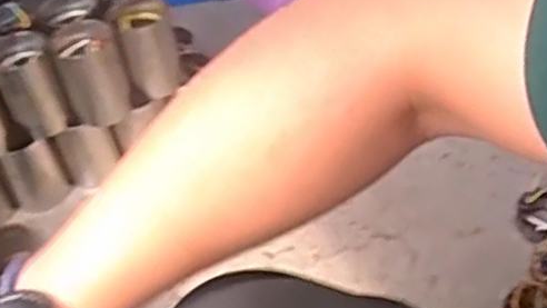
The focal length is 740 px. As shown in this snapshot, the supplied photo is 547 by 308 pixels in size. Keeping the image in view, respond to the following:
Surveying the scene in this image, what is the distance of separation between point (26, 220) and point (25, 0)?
47.3cm

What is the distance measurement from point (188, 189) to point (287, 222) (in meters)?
0.050

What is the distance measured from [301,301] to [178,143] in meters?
0.128

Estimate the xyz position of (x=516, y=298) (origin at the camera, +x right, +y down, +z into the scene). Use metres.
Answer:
(0.306, 0.182, 0.932)

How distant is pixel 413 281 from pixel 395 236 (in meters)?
0.084

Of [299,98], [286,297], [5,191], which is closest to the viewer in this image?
[299,98]

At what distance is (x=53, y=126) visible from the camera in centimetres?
112.1

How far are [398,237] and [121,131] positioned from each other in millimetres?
455

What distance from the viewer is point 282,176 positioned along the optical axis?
1.085 ft

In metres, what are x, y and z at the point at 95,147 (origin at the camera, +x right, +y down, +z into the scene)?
(-0.280, -0.011, 1.179)

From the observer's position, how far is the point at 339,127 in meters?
0.318

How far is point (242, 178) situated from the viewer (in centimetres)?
33.2

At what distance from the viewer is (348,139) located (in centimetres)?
32.2

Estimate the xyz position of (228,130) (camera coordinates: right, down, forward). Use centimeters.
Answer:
(-2.0, -1.0, 32.6)

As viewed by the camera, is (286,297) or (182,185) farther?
(286,297)

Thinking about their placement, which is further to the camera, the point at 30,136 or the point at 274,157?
the point at 30,136

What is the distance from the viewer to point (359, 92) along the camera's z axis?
0.308 meters

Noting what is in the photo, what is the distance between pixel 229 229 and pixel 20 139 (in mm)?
849

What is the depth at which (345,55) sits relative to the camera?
30.7 cm

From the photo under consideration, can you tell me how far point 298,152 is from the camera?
32.4 cm

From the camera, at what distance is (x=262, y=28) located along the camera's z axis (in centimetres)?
34.1

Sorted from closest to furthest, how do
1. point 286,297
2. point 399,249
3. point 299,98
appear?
point 299,98 < point 286,297 < point 399,249

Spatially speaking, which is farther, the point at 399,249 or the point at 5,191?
the point at 5,191
